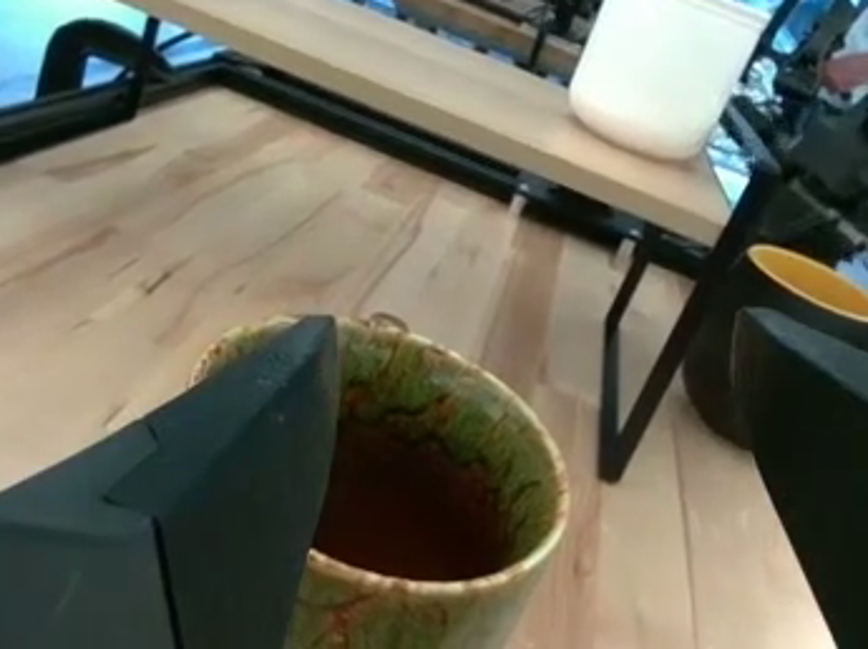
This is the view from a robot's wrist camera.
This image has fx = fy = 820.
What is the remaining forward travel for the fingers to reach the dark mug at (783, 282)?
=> ~13.0 inches.
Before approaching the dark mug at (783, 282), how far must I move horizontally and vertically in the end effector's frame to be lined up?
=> Right 6.9 inches and down 5.8 inches.
